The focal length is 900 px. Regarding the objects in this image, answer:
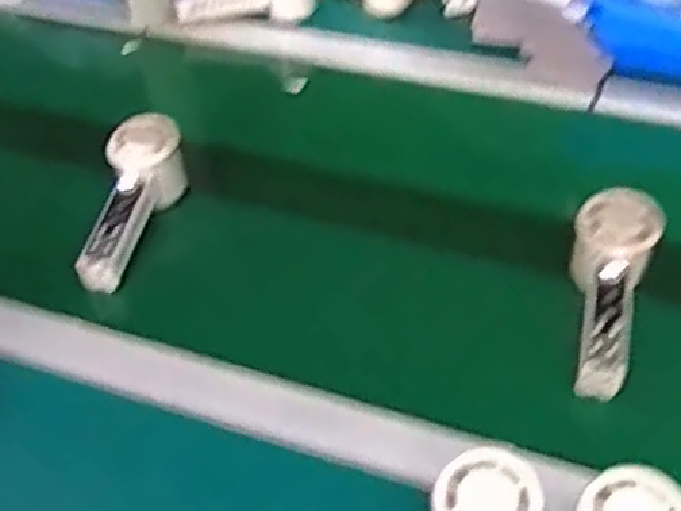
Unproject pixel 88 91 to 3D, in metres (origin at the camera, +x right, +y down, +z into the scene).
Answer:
(-0.284, -0.184, 1.005)

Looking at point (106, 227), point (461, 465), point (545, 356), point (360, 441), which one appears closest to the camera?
point (461, 465)

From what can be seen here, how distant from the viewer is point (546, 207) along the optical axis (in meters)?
0.750

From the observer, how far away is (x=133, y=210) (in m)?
0.706

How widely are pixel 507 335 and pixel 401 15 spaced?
405mm

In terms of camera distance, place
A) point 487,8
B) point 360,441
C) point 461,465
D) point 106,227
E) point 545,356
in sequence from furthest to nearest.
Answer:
point 487,8 > point 545,356 > point 106,227 > point 360,441 > point 461,465

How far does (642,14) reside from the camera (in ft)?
2.742

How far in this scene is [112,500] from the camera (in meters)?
0.561

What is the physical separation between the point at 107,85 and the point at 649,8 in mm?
560

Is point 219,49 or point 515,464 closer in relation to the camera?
point 515,464

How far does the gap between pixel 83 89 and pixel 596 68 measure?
1.860 feet

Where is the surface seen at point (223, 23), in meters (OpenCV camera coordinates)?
(-0.127, -0.251, 0.975)

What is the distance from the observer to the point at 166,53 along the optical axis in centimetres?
97.0

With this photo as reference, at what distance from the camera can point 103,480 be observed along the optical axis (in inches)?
22.21

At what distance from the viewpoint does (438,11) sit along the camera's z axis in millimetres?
985

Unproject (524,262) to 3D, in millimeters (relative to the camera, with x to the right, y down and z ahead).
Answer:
(156, 7, 763)

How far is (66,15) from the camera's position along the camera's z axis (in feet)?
3.313

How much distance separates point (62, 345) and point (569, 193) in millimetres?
429

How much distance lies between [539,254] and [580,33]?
0.776 feet

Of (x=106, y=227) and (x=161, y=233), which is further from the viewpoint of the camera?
(x=161, y=233)

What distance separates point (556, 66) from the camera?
87.2cm

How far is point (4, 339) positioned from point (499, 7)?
22.40 inches
